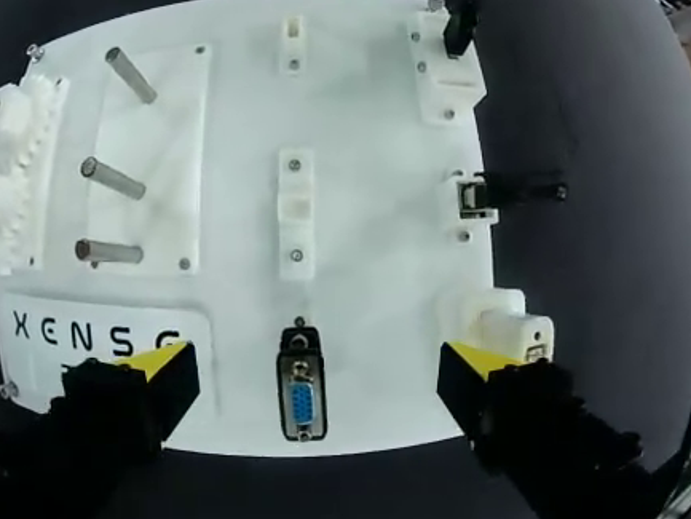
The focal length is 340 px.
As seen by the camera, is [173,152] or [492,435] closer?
[492,435]

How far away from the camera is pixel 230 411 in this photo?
0.142m

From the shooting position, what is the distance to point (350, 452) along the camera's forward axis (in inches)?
5.87

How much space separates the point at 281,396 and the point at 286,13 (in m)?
0.188

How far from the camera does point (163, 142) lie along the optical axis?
0.446 feet

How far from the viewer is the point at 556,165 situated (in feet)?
0.573

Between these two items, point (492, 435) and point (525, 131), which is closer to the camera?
point (492, 435)

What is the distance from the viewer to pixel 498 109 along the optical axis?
0.561 ft

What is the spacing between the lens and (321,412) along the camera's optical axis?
0.105m

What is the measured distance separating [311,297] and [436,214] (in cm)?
6.9

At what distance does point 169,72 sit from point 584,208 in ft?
0.842

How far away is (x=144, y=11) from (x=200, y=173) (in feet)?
0.418

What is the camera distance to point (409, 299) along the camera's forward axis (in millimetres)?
153

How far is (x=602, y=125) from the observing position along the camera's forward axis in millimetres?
182

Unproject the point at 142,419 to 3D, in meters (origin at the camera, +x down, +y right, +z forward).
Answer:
(0.039, -0.046, 0.062)

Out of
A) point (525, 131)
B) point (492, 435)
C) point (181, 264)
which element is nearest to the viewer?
point (492, 435)

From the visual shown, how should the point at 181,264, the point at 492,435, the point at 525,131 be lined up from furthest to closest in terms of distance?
the point at 525,131 → the point at 181,264 → the point at 492,435

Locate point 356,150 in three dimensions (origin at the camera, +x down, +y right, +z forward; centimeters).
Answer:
(-5.0, 0.5, 15.2)

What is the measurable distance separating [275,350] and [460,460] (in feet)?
0.412

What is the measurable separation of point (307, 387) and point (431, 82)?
0.138 m

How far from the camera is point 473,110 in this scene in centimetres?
16.5

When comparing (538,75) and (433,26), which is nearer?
(433,26)

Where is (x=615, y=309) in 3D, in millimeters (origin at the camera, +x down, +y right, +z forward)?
(40, 189, 179)
